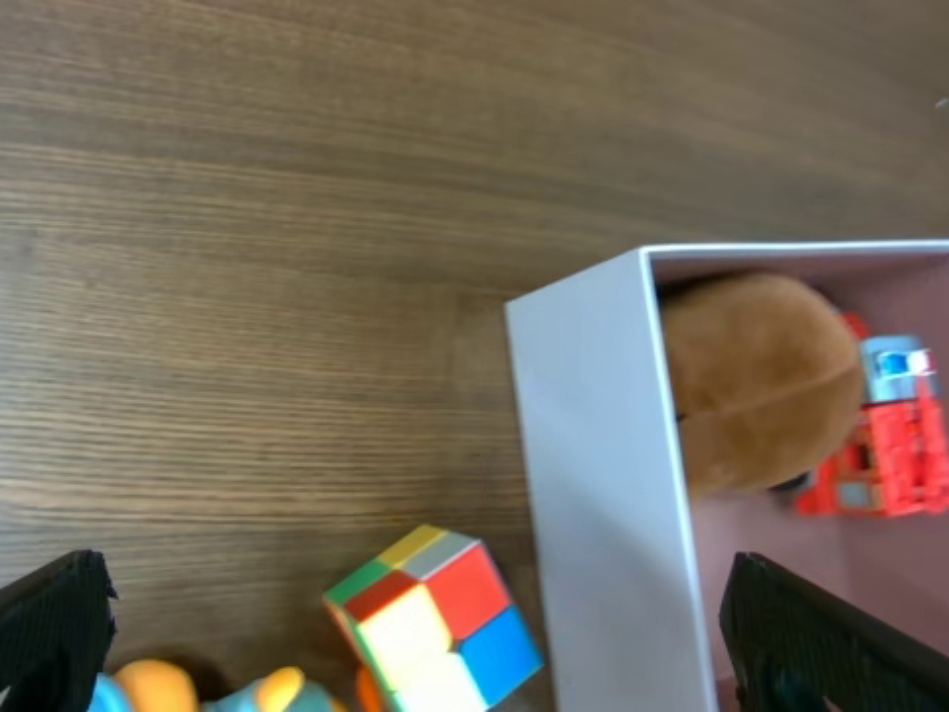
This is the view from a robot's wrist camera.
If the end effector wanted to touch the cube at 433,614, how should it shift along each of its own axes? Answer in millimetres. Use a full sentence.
You'd move 6 mm to the right, 94 mm down and 79 mm forward.
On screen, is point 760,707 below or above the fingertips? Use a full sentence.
Point 760,707 appears below the fingertips in the picture.
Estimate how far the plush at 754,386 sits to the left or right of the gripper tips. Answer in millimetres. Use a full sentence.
I need to move sideways to line up with the plush at 754,386, and the move is 123 mm to the right.
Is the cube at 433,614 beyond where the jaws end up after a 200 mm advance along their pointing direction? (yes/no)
No
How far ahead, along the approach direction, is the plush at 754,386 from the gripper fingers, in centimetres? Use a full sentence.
To be level with the plush at 754,386, the gripper must still advance 13 cm.
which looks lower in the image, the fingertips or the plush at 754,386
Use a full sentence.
The fingertips are lower in the image.
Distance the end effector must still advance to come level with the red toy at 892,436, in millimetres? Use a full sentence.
The gripper's remaining advance to be level with the red toy at 892,436 is 156 mm.
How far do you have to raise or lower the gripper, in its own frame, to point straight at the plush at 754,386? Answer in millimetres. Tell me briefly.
It's 40 mm down.
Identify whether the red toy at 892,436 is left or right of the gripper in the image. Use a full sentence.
The lateral correction needed for the red toy at 892,436 is to the right.
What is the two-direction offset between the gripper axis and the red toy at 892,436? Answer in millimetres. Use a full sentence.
Move the gripper 200 mm to the right and 76 mm down.
